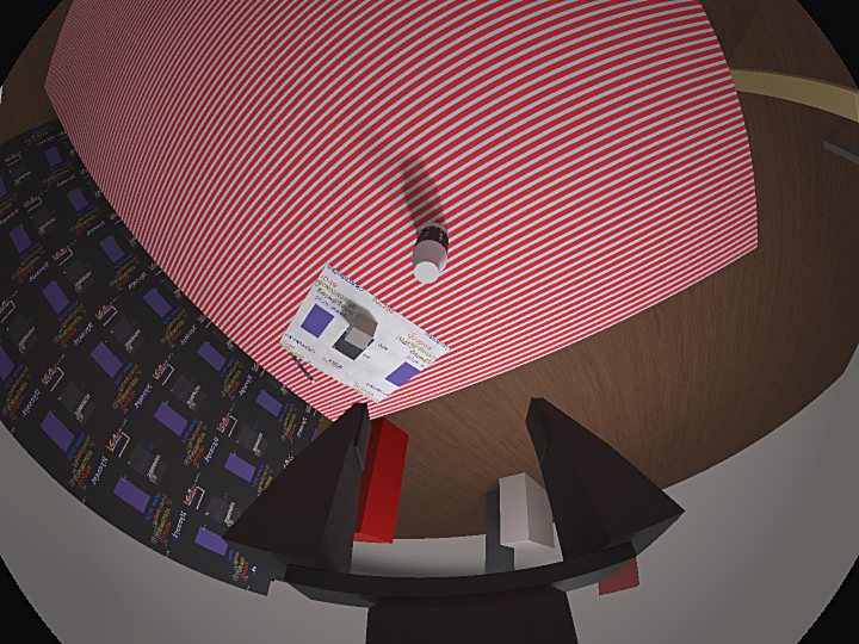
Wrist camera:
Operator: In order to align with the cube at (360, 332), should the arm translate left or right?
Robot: Left, as far as I can tell.
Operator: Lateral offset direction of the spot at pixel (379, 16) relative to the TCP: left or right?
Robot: Looks like left.
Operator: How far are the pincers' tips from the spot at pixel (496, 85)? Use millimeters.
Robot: About 386 millimeters.
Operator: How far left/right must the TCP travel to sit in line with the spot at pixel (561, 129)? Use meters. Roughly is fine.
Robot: Just about 0.17 meters to the right.
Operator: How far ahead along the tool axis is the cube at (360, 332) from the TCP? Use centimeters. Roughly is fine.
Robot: I'd say 36 centimeters.
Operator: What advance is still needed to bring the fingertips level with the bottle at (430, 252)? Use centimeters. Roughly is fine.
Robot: 26 centimeters.
